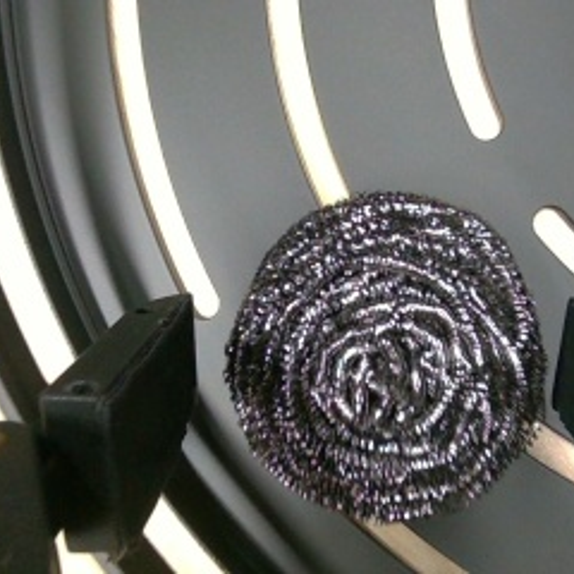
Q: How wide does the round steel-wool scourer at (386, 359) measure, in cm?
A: Approximately 5.8 cm.
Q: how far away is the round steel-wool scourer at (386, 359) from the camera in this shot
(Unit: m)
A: The camera is 0.091 m from the round steel-wool scourer at (386, 359).
